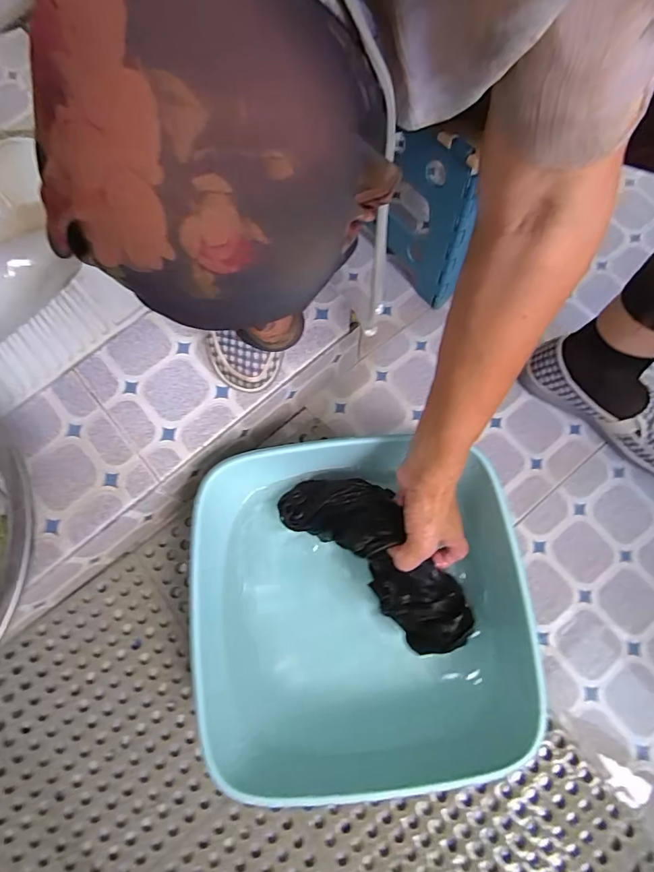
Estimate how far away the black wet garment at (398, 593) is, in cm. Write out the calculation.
Edge pixels: (299, 481), (466, 643)
True span ≈ 24.0 cm
Span in pixels = sqrt((466 - 299)^2 + (643 - 481)^2) = 233 px
Focal length ≈ 450 px
Depth = focal length * true span / span in pixels = 450 * 24.0 / 233 = 46.4 cm
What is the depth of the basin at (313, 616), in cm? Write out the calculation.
Edge pixels: (373, 435), (371, 802)
True span ≈ 39.5 cm
Span in pixels = sqrt((373 - 371)^2 + (802 - 435)^2) = 367 px
Depth = focal length * true span / span in pixels = 450 * 39.5 / 367 = 48.4 cm
